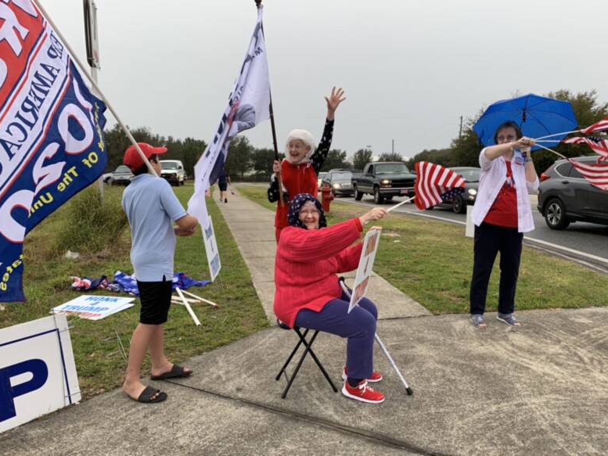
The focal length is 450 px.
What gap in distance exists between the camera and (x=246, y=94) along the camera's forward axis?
133 inches

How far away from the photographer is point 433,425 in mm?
2668

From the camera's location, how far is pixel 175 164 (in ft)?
113

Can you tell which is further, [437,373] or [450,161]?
[450,161]

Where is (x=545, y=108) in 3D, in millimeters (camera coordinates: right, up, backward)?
(2393, 1188, -4381)

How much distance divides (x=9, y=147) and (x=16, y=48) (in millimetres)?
551

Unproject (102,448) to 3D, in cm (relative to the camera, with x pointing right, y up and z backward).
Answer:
(-111, -122, -253)

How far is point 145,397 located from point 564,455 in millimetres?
2498

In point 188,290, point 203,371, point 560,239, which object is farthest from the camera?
point 560,239

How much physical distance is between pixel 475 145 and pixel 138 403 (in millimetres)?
44352

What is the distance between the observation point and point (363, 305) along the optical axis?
3.18 m

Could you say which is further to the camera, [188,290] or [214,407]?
[188,290]

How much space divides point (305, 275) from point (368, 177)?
763 inches

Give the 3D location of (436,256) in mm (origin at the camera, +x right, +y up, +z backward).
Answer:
(2180, -477, -7337)

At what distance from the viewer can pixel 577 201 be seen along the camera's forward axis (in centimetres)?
996

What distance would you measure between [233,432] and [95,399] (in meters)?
1.07

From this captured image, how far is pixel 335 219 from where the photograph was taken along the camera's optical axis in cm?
1341

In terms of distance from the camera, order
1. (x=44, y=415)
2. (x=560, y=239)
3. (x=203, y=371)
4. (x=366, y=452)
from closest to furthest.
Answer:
(x=366, y=452) → (x=44, y=415) → (x=203, y=371) → (x=560, y=239)

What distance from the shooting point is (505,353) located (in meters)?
3.64

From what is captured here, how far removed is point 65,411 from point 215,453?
3.72ft

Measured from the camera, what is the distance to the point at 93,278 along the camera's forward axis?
611 centimetres

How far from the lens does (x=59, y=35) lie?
8.71ft

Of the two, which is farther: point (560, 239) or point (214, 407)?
point (560, 239)
